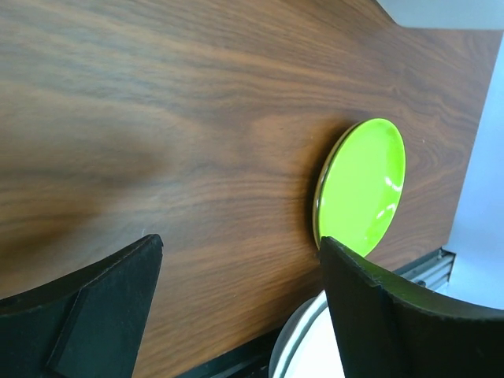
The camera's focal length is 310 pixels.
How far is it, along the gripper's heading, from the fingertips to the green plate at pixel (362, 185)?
14.6 centimetres
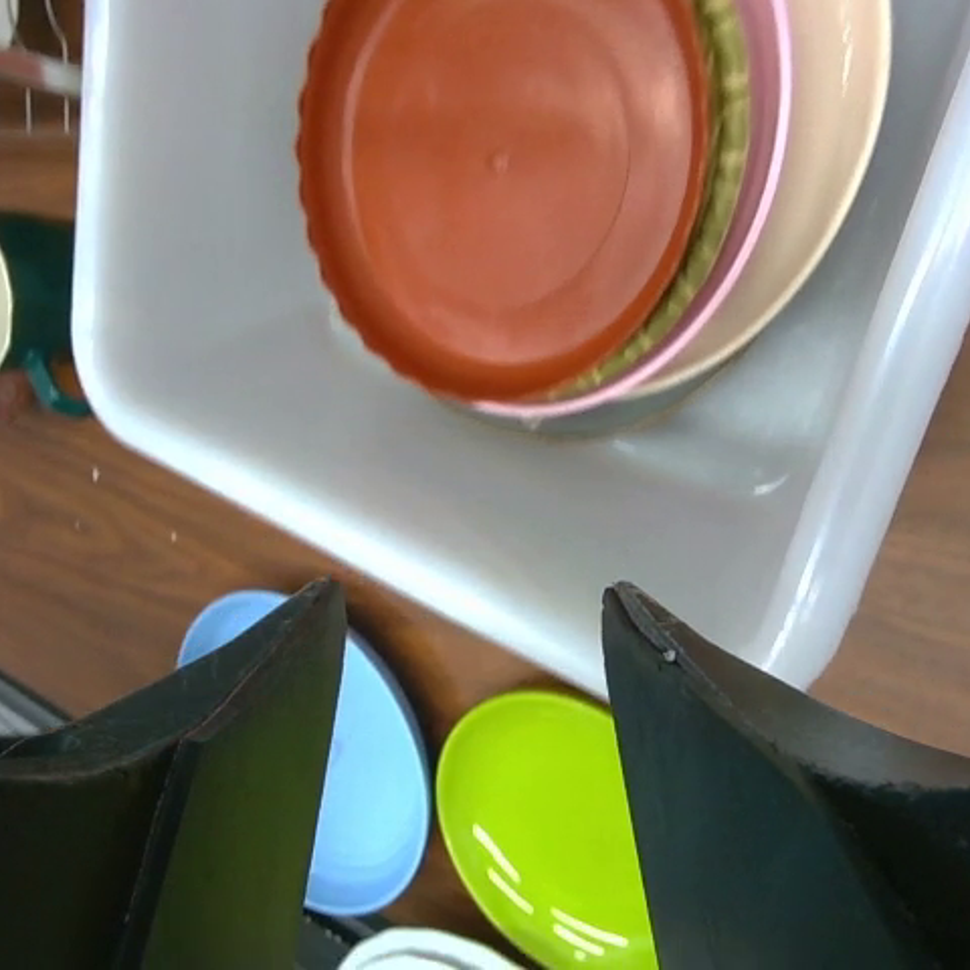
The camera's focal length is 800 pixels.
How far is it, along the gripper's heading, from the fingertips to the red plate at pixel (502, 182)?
19.3 centimetres
